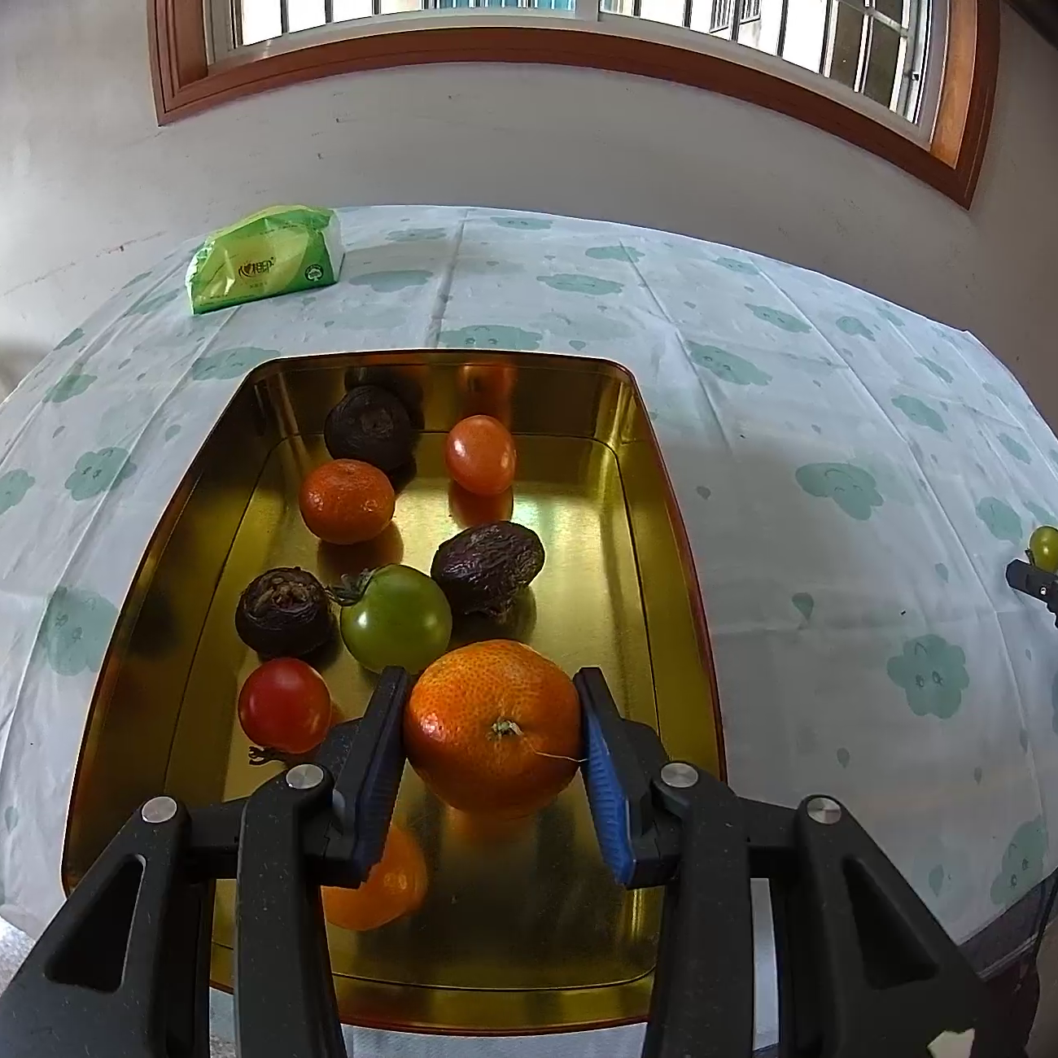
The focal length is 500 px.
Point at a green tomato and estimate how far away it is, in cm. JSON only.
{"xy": [399, 622], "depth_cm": 15.2}
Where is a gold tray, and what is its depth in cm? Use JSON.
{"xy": [526, 938], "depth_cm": 11.8}
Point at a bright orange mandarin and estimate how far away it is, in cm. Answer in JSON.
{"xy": [494, 729], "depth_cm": 9.1}
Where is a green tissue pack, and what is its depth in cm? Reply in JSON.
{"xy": [273, 251], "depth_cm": 33.0}
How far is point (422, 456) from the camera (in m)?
0.235
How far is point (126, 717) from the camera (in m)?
0.120
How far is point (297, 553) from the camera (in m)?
0.201
